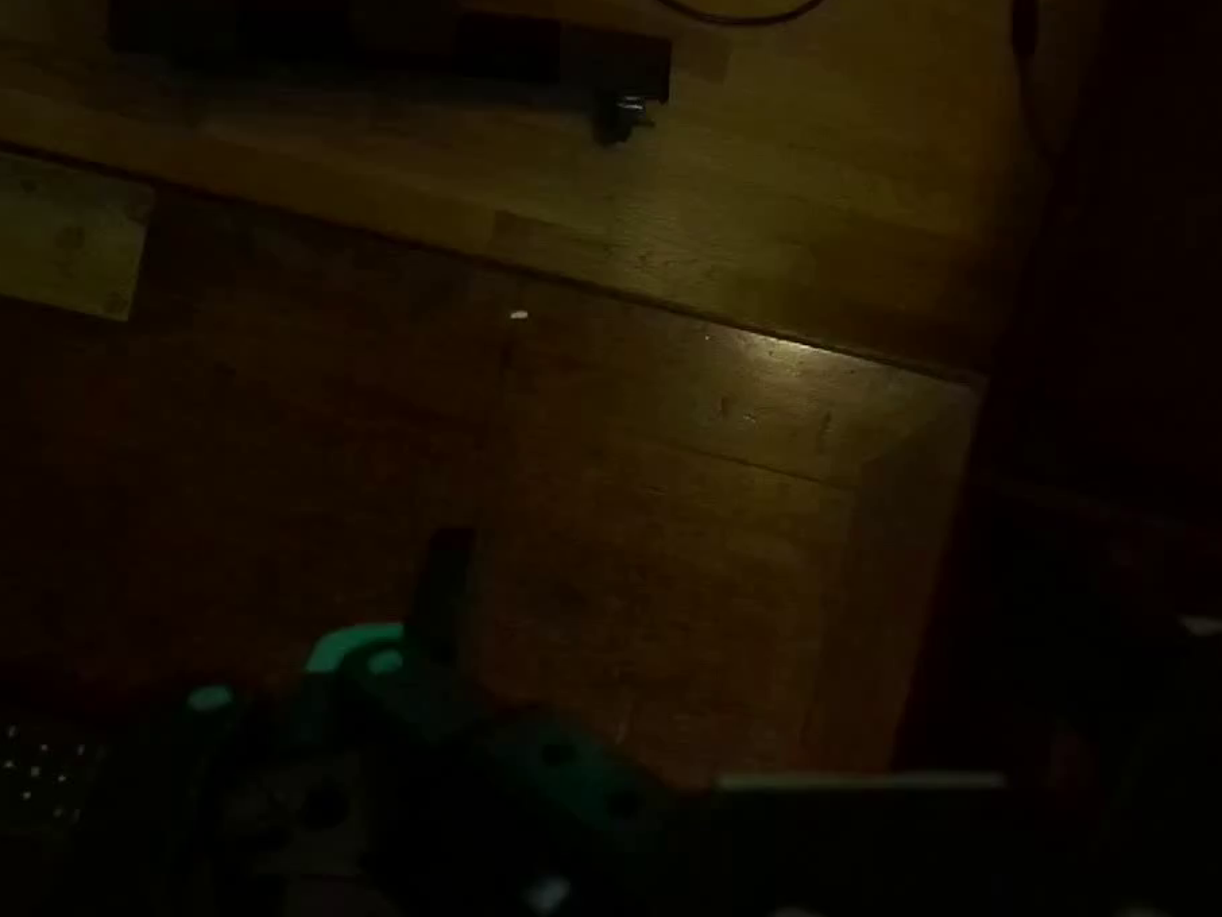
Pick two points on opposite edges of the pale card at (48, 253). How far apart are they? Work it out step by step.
Real size: about 6.5 cm
Opposite edges: (38, 302), (67, 166)
Size in pixels = sqrt((67 - 38)^2 + (302 - 166)^2) = 139 px
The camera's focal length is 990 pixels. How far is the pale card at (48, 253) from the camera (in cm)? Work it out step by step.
Depth = focal length * real size / size in pixels = 990 * 6.5 / 139 = 46.3 cm
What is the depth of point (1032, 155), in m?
0.77
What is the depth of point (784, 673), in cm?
54.3
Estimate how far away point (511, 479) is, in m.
0.51
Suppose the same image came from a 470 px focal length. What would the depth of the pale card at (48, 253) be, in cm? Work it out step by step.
Depth = focal length * real size / size in pixels = 470 * 6.5 / 139 = 22.0 cm
